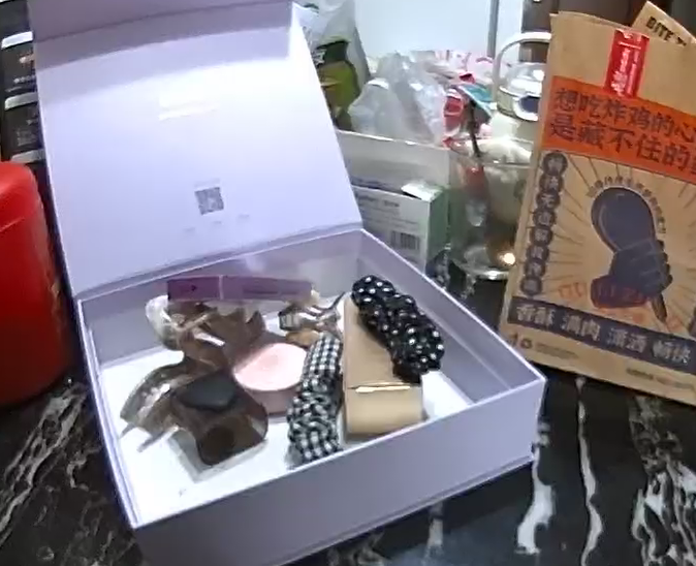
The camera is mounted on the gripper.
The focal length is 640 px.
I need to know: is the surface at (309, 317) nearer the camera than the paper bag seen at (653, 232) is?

no

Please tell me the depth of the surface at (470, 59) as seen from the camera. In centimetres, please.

approx. 101.1 centimetres

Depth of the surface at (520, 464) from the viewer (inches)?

approx. 13.6 inches

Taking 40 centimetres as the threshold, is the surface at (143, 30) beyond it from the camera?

yes

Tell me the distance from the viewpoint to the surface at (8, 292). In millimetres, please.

approx. 378 millimetres

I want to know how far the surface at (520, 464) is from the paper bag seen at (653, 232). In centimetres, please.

approx. 16.4 centimetres

